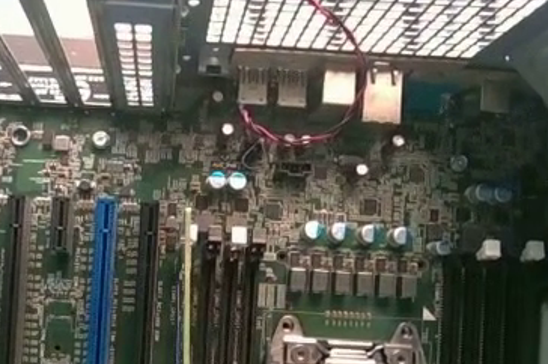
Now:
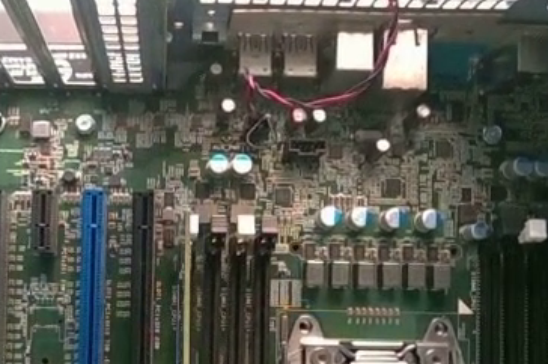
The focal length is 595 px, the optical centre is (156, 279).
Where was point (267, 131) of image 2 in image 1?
[260, 153]
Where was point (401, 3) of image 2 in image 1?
[381, 48]
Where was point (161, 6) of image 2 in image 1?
[173, 50]
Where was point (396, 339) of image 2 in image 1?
[367, 339]
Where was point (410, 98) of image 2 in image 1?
[387, 129]
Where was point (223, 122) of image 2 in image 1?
[222, 143]
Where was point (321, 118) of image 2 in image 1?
[308, 143]
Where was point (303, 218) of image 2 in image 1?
[289, 231]
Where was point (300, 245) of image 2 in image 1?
[286, 254]
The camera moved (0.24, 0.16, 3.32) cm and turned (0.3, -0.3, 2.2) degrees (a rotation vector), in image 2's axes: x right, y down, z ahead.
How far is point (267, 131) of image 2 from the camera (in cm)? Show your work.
In image 1: (260, 153)
Lens distortion: small
With the camera's turn undone = (260, 153) rotated by (-0.3, 0.3, -2.2) degrees = (258, 152)
Parallax in y = 152 − 131 = 21 px
Pixels from centre = 152 − 279 = -127 px
Depth = (focal length × move down − pixels from centre × move ahead) ÷ parallax = (595 × 0.16 − (-127) × 3.32) ÷ 21 = (95.2 − (-421.64)) ÷ 21 = 516.84 ÷ 21 = 24.6 cm
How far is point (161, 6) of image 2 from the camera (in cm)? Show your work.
In image 1: (173, 50)
Lens distortion: small
With the camera's turn undone = (173, 50) rotated by (-0.3, 0.3, -2.2) degrees = (167, 53)
Parallax in y = 53 − 6 = 47 px
Pixels from centre = 53 − 279 = -226 px
Depth = (focal length × move down − pixels from centre × move ahead) ÷ parallax = (595 × 0.16 − (-226) × 3.32) ÷ 47 = (95.2 − (-750.32)) ÷ 47 = 845.52 ÷ 47 = 18.0 cm
